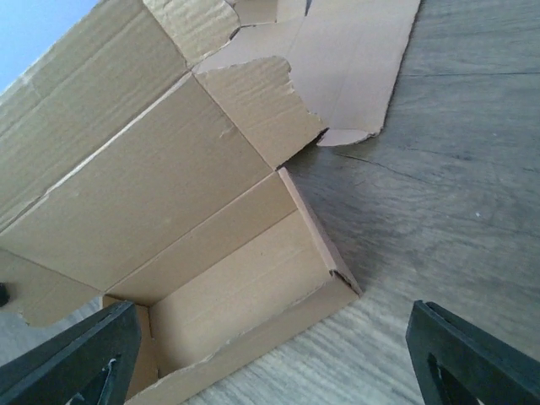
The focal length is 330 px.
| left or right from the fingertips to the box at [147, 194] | left |
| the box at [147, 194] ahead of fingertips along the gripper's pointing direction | 0.116 m |
